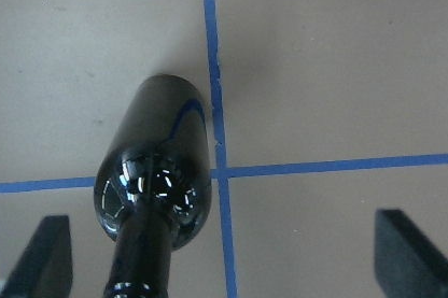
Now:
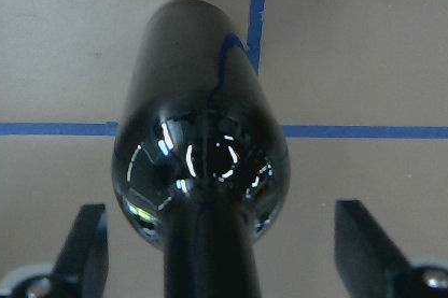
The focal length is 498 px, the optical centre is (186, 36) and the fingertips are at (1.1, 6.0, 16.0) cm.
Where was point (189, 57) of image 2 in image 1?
[144, 118]
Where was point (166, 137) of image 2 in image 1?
[125, 172]
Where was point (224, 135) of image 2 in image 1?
[163, 169]
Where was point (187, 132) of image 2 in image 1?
[139, 169]
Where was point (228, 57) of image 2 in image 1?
[184, 116]
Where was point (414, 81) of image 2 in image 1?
[349, 122]
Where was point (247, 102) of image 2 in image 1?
[183, 148]
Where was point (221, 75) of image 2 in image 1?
[174, 129]
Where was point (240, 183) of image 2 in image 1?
[171, 200]
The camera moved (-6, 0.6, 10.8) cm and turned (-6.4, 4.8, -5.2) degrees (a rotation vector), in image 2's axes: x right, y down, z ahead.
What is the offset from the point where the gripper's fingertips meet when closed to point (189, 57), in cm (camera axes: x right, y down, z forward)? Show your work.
Match in image 1: (144, 118)
Lens distortion: small
Without the rotation = (144, 118) rotated by (6.4, -4.8, 5.2) degrees = (98, 56)
Parallax in x = 98 - 189 = -91 px
Pixels from centre = 98 - 186 = -88 px
Depth = (focal length * move right - pixels from centre * move ahead) / parallax = (498 * (-6) - (-88) * 10.8) / (-91) = (-2988 - (-950.4)) / (-91) = -2037.6 / (-91) = 22.4 cm
Right of the camera = (x - centre x) * depth / focal length = (189 - 186) * 22.4 / 498 = 0.1 cm
Down from the camera = (y - centre y) * depth / focal length = (57 - 36) * 22.4 / 498 = 0.9 cm
Offset = (right, down, depth) - fingertips = (0.1, 0.9, 22.4) - (1.1, 6.0, 16.0) = (-1.0, -5.1, 6.4) cm
Would closing now pinch that exact spot? no
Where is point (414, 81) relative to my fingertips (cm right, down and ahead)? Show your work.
Match in image 1: (349, 122)
Lens distortion: small
Without the rotation = (349, 122) rotated by (6.4, -4.8, 5.2) degrees = (296, 76)
Parallax in x = 296 - 414 = -118 px
Pixels from centre = 296 - 186 = 110 px
Depth = (focal length * move right - pixels from centre * move ahead) / parallax = (498 * (-6) - 110 * 10.8) / (-118) = (-2988 - 1188) / (-118) = -4176 / (-118) = 35.4 cm
Right of the camera = (x - centre x) * depth / focal length = (414 - 186) * 35.4 / 498 = 16.2 cm
Down from the camera = (y - centre y) * depth / focal length = (81 - 36) * 35.4 / 498 = 3.2 cm
Offset = (right, down, depth) - fingertips = (16.2, 3.2, 35.4) - (1.1, 6.0, 16.0) = (15.1, -2.8, 19.4) cm
Would closing now pinch that exact spot? no
